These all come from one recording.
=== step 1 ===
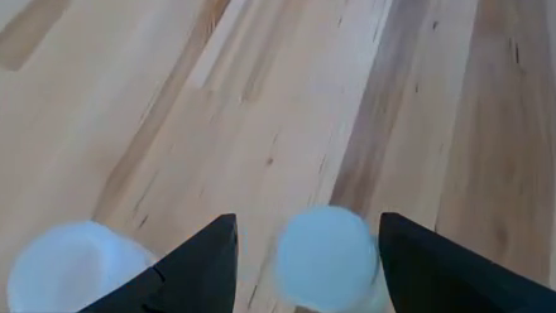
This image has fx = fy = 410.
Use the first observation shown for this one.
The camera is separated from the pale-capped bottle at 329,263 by 10.6 cm.
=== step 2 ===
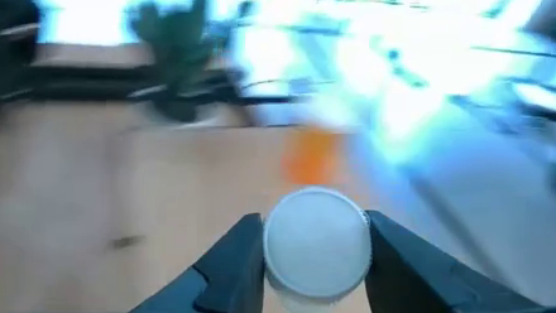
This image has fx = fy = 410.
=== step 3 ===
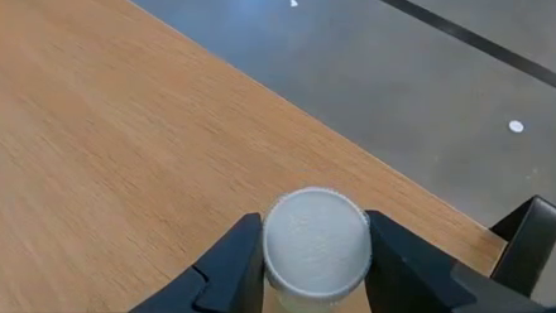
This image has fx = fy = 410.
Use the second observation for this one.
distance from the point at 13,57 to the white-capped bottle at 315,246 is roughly 60.6 cm
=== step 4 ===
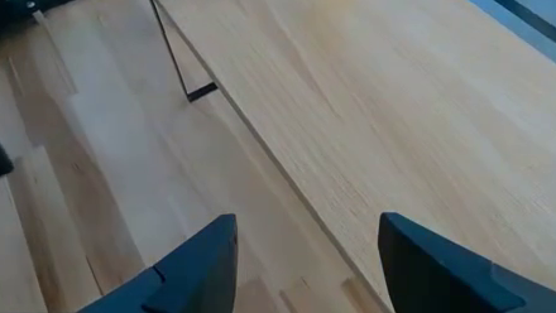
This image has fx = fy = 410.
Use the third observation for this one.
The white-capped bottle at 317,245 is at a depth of 9.4 cm.
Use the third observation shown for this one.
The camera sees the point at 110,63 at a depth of 20.0 cm.
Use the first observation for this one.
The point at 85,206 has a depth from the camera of 18.2 cm.
